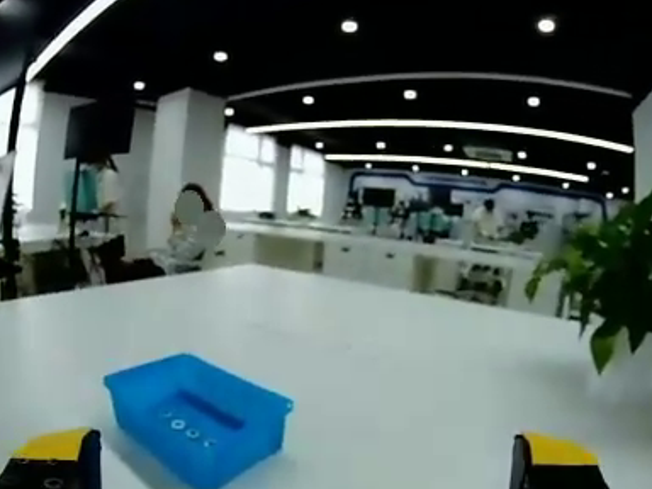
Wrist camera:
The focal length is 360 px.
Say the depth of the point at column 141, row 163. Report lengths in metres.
~4.411 m

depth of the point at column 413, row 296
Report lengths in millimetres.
~1089 mm

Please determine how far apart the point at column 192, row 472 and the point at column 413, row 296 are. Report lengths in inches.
~36.9 in

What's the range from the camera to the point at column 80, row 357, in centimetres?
~42.1 cm

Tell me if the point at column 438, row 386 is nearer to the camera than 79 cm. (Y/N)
Y

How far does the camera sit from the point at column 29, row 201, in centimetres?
~316.4 cm

